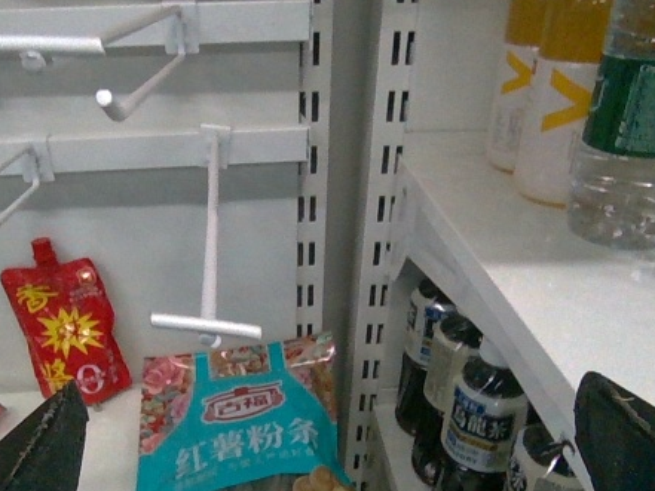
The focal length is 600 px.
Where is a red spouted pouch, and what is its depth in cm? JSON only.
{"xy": [60, 301], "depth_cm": 56.0}
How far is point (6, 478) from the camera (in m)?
0.075
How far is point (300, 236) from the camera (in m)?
0.583
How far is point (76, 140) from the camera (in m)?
0.470
